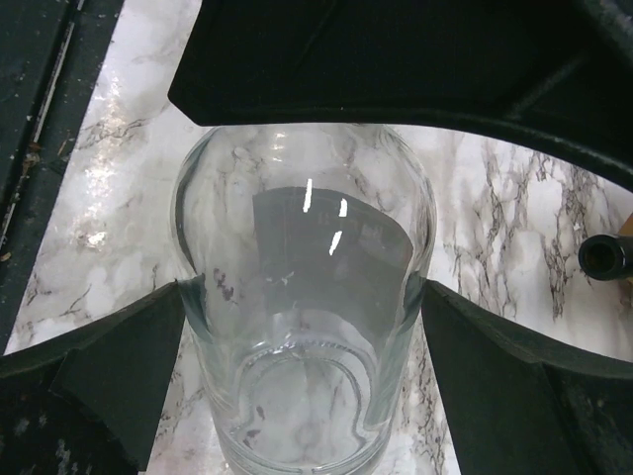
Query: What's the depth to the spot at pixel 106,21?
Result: around 24.3 centimeters
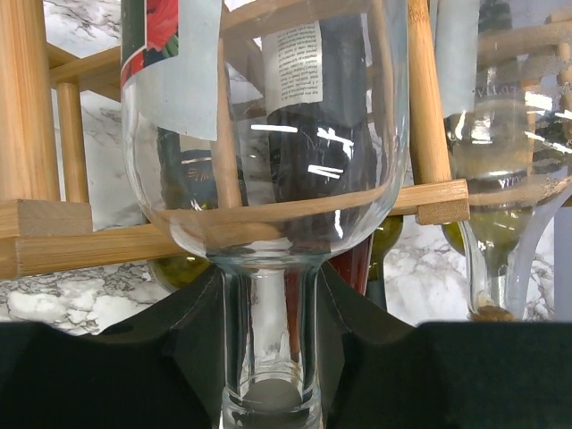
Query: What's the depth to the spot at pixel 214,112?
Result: around 8.4 centimeters
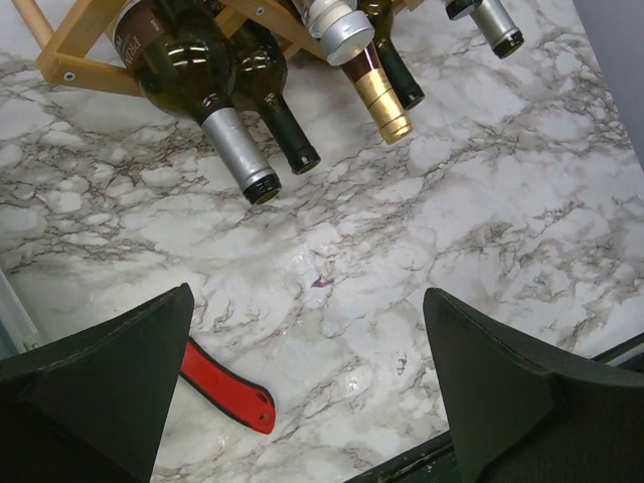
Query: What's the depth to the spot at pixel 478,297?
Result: around 50.4 centimeters
